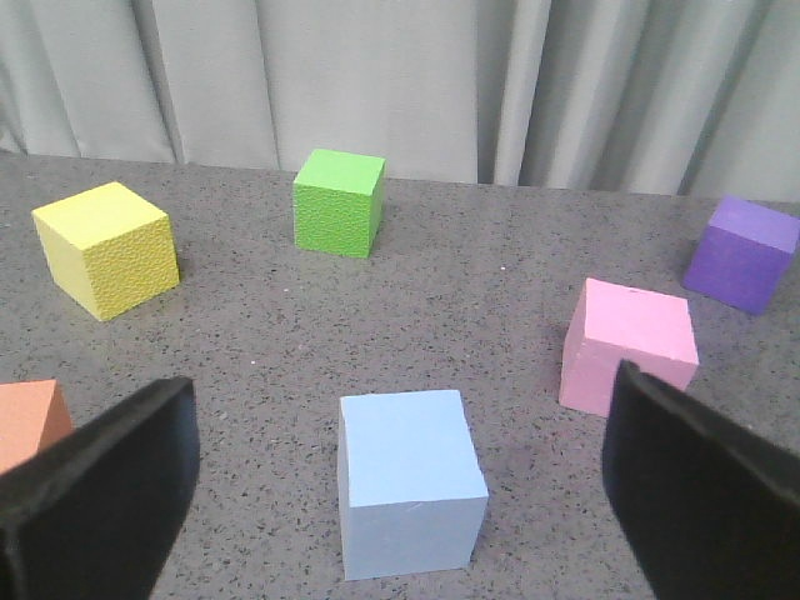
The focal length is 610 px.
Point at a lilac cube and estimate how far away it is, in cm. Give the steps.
Position in the image: (748, 244)
Opposite edges: (724, 301), (762, 206)
Size in the image = √((762 − 724)² + (301 − 206)²) = 102 px
True size ≈ 8.1 cm
Distance = focal length × true size / size in the image = 610 × 8.1 / 102 = 48.4 cm
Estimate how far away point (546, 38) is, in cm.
56.3
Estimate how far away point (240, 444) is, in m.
0.344
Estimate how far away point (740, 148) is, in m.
0.623
